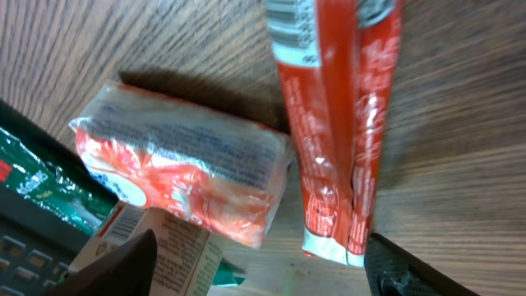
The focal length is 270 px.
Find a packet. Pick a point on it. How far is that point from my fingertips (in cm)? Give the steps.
Where the fingertips would meet: pixel (259, 245), depth: about 9.5 cm
Packet: pixel (185, 159), depth: about 8.1 cm
Forward = object depth - fingertip depth = 8.1 - 9.5 = -1.4 cm
Right of the fingertips: about -2.3 cm
Down from the fingertips: about -3.1 cm
Total distance = sqrt(forward^2 + right^2 + down^2) = sqrt((-1.4)^2 + (-2.3)^2 + (-3.1)^2) = 4.1 cm
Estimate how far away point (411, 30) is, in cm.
5.8
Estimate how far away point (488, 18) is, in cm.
5.2
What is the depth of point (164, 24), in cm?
7.8
